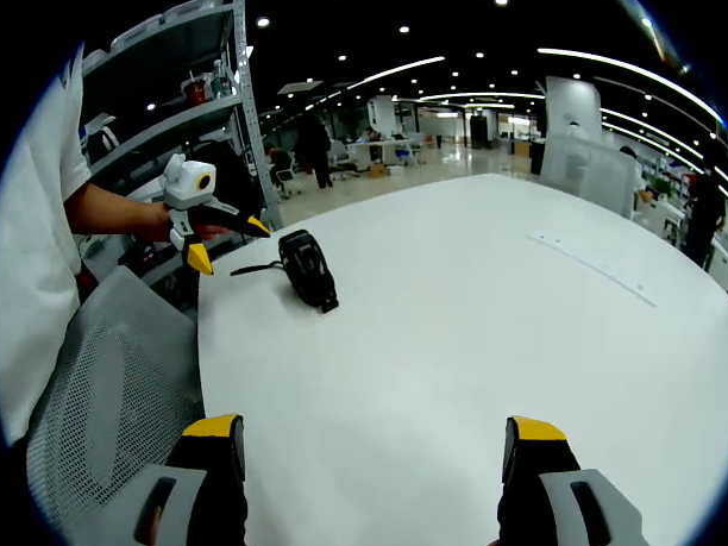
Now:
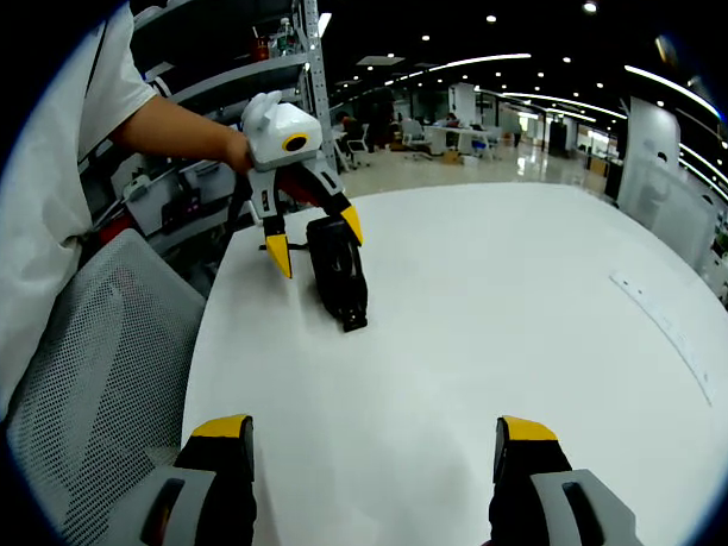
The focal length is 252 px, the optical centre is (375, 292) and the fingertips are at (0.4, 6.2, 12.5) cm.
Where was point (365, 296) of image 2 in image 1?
[333, 286]
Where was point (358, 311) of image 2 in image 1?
[330, 296]
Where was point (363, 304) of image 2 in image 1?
[333, 291]
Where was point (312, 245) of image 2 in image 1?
[285, 255]
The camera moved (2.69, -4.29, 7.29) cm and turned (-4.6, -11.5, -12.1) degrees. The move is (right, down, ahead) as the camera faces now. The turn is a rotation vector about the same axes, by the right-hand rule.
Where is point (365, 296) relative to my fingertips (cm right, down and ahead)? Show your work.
Match in image 1: (333, 286)
Lens distortion: small
Corrected for the turn = (333, 286) rotated by (4.6, 11.5, 12.1) degrees = (388, 263)
Shift in y = 263 - 296 = -33 px
Pixels from centre = 263 - 292 = -29 px
Depth = (focal length * move down - pixels from centre * move ahead) / shift = (252 * (-4.29) - (-29) * 7.29) / (-33) = (-1081.08 - (-211.41)) / (-33) = -869.67 / (-33) = 26.4 cm
Right of the camera = (x - centre x) * depth / focal length = (365 - 375) * 26.4 / 252 = -1.0 cm
Down from the camera = (y - centre y) * depth / focal length = (296 - 292) * 26.4 / 252 = 0.4 cm
Offset = (right, down, depth) - fingertips = (-1.0, 0.4, 26.4) - (0.4, 6.2, 12.5) = (-1.4, -5.8, 13.9) cm
Between the fingers? no
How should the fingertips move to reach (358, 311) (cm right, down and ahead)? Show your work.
Match in image 1: (330, 296)
Lens distortion: small
Corrected for the turn = (330, 296) rotated by (4.6, 11.5, 12.1) degrees = (383, 272)
Shift in y = 272 - 311 = -39 px
Pixels from centre = 272 - 292 = -20 px
Depth = (focal length * move down - pixels from centre * move ahead) / shift = (252 * (-4.29) - (-20) * 7.29) / (-39) = (-1081.08 - (-145.8)) / (-39) = -935.28 / (-39) = 24.0 cm
Right of the camera = (x - centre x) * depth / focal length = (358 - 375) * 24.0 / 252 = -1.6 cm
Down from the camera = (y - centre y) * depth / focal length = (311 - 292) * 24.0 / 252 = 1.8 cm
Offset = (right, down, depth) - fingertips = (-1.6, 1.8, 24.0) - (0.4, 6.2, 12.5) = (-2.0, -4.4, 11.5) cm
Between the fingers? no
